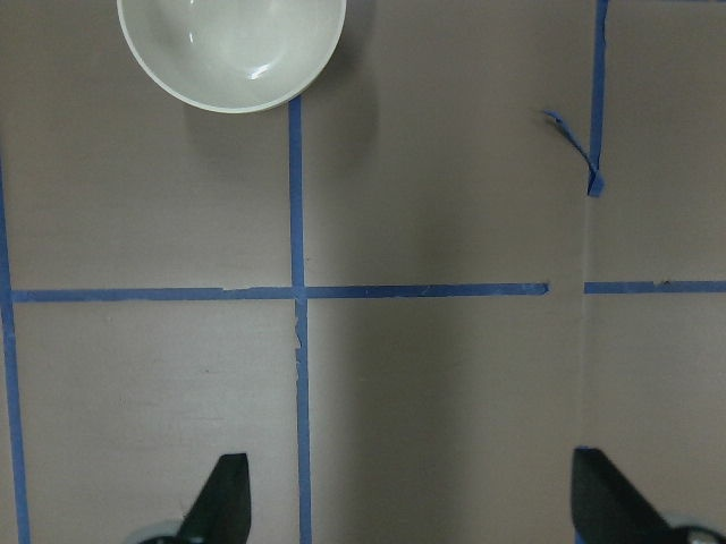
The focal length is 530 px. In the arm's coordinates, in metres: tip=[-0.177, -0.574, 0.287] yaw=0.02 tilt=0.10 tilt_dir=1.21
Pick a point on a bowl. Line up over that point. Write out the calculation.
Bowl: at (233, 51)
Going straight down, the gripper lands at: (371, 333)
Offset right in the image ≈ -0.106 m
Offset up in the image ≈ 0.230 m
Image right, in the arm's axes = (cos(yaw), sin(yaw)) = (cos(0.02), sin(0.02)) = (1.000, 0.020)
Image up, in the arm's axes = (-sin(yaw), cos(yaw)) = (-0.020, 1.000)
Move = offset right × image right + offset up × image up = -0.106 × (1.000, 0.020) + 0.230 × (-0.020, 1.000) = (-0.111, 0.228) m
Goal = tip + move = (-0.177, -0.574) + (-0.111, 0.228) = (-0.288, -0.346) m
Length of the move = √((-0.111)² + 0.228²) = 0.254 m
Lined up to begin with (within 0.02 m)? 0.254 ≥ 0.02, so no
